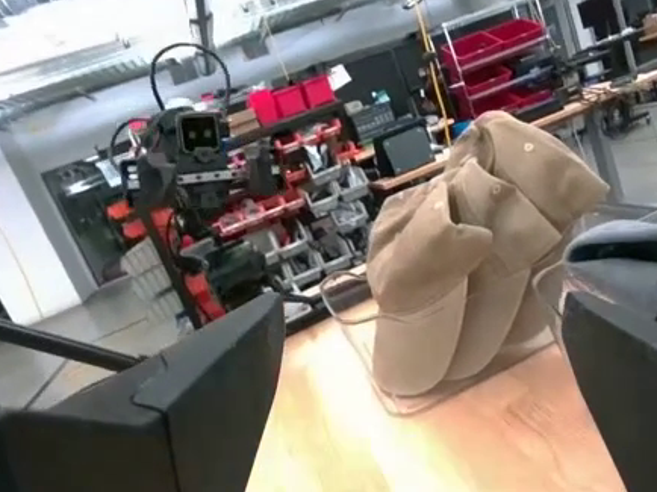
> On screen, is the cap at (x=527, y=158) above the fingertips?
Yes.
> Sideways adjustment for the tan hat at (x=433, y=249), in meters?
Right by 0.039 meters.
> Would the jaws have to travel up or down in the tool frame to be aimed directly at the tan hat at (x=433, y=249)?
Down.
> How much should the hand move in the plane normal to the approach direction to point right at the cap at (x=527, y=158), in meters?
Right by 0.126 meters, down by 0.039 meters.
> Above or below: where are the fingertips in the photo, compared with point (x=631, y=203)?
Below.
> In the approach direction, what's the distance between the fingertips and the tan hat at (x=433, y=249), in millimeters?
About 277 millimeters.
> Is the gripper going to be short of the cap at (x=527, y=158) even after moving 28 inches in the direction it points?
No.
